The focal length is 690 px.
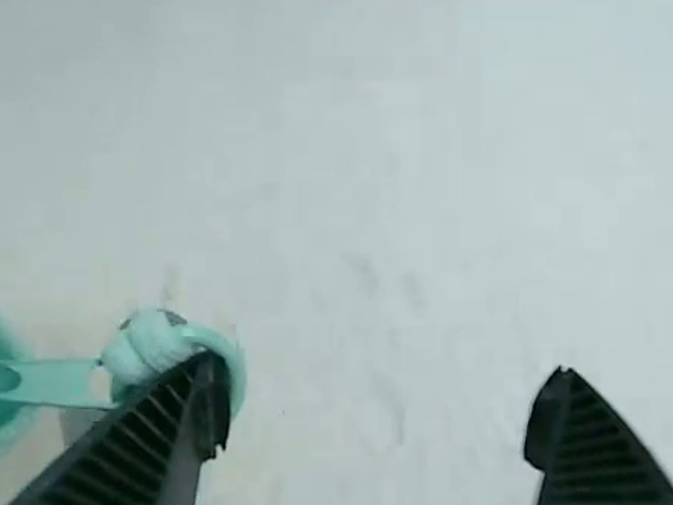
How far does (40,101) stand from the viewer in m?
0.396

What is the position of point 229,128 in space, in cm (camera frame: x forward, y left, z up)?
(38.7, 6.0, 7.0)

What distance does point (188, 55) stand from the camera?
0.405m

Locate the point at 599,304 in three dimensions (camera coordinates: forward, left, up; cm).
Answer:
(34.1, -12.4, -2.5)

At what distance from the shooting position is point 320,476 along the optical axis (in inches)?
12.20

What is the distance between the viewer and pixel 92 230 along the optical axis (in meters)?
0.360

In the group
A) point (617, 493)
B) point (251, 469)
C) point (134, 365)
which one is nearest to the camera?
point (617, 493)

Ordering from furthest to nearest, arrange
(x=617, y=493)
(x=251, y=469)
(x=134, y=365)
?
(x=251, y=469)
(x=134, y=365)
(x=617, y=493)

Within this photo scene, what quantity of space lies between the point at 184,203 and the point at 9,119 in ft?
0.402

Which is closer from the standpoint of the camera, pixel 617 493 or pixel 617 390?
pixel 617 493

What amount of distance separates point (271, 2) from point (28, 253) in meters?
0.207

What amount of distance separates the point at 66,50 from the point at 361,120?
18.5 cm

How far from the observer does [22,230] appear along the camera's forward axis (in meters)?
0.361

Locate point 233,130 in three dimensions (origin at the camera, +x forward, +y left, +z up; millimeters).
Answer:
(387, 58, 69)

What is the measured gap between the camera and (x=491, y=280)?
34.9cm

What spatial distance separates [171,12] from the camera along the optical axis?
0.419 metres

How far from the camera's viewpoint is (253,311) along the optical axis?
0.349m

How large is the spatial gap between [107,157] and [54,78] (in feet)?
0.227

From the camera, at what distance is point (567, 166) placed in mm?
375

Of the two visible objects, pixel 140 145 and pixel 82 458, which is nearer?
pixel 82 458

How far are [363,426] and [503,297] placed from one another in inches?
3.69
